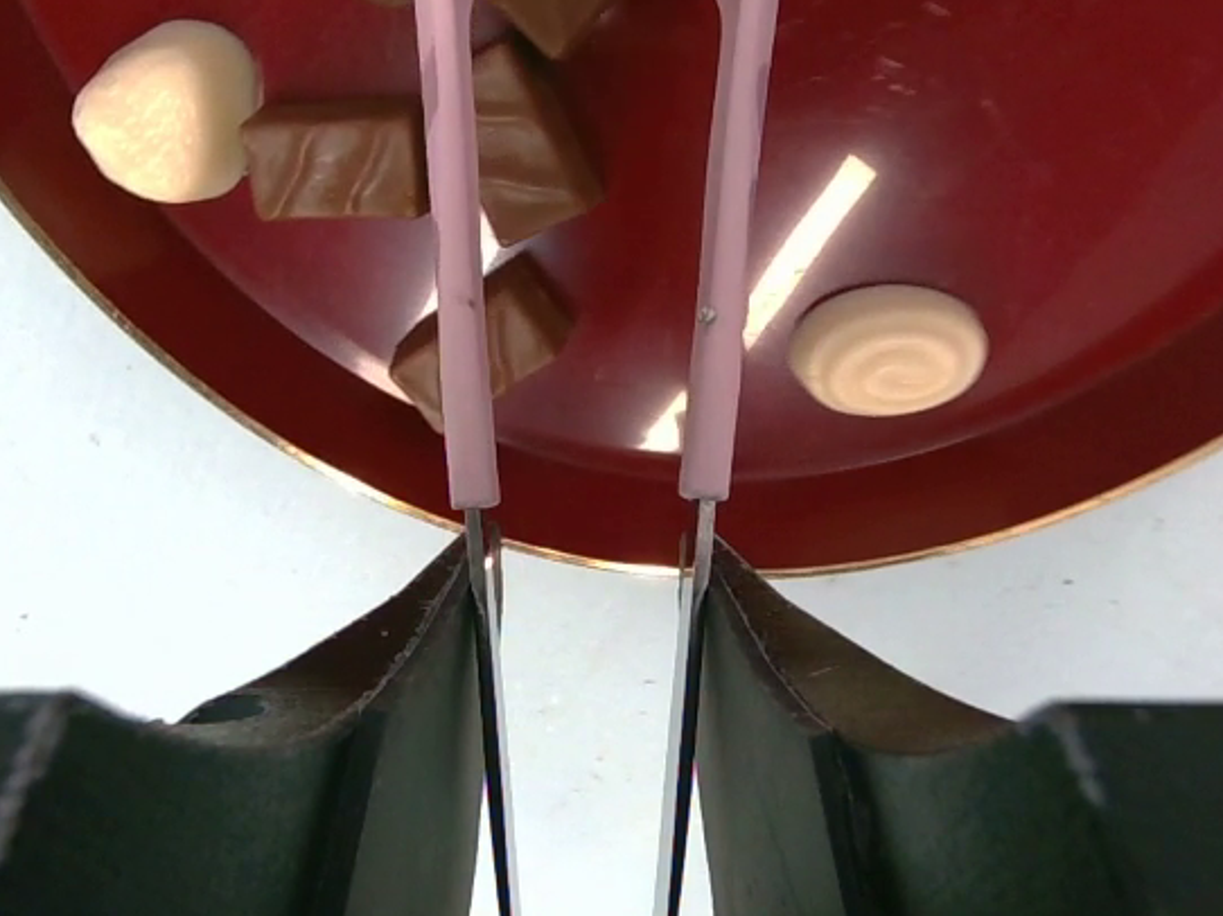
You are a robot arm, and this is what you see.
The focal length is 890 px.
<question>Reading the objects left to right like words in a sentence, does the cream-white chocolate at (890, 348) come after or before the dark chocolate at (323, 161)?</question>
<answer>after</answer>
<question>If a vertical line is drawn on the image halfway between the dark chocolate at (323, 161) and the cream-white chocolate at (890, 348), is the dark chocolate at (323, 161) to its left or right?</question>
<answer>left</answer>
